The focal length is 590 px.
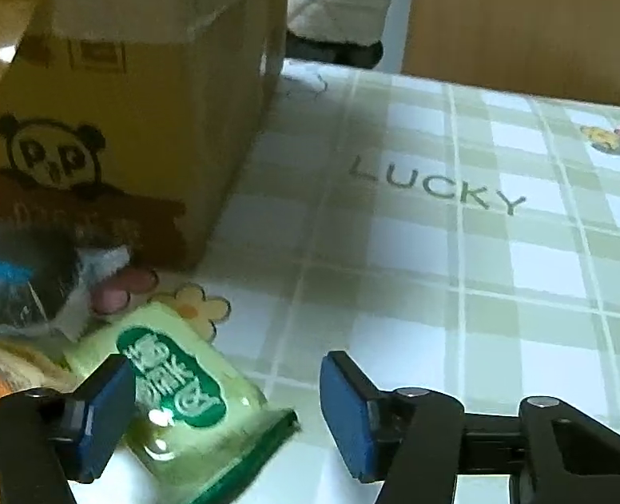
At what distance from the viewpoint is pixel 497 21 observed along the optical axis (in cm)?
51.6

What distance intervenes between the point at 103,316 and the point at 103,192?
0.05 meters

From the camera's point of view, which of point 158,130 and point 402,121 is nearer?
point 158,130

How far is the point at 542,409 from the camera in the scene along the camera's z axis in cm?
8.9

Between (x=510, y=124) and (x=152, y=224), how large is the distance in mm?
252

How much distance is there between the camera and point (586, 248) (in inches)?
10.83

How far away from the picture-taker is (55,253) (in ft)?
0.68

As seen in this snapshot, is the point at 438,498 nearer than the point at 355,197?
Yes

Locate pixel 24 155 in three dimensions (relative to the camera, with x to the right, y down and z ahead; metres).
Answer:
(-0.109, -0.037, 0.209)

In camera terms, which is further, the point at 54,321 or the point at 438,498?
the point at 54,321

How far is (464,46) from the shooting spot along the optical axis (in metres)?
0.55

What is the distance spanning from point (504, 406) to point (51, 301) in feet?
0.53

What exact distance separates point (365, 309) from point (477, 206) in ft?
0.32

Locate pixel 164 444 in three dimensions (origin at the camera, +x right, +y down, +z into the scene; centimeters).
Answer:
(-4.1, 5.6, 16.3)

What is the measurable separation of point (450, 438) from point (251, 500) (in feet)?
0.34

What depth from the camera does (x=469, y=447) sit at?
89mm

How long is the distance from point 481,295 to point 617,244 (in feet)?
0.32

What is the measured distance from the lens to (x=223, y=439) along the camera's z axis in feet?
0.55

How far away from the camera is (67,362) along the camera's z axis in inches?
7.34

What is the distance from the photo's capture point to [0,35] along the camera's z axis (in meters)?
0.15

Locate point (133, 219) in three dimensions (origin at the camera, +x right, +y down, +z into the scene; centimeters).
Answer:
(-6.8, -1.2, 22.3)

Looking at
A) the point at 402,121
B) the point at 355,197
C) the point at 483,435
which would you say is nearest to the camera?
the point at 483,435

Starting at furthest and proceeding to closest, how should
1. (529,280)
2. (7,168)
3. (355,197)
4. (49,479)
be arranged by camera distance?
(355,197) > (529,280) > (7,168) > (49,479)
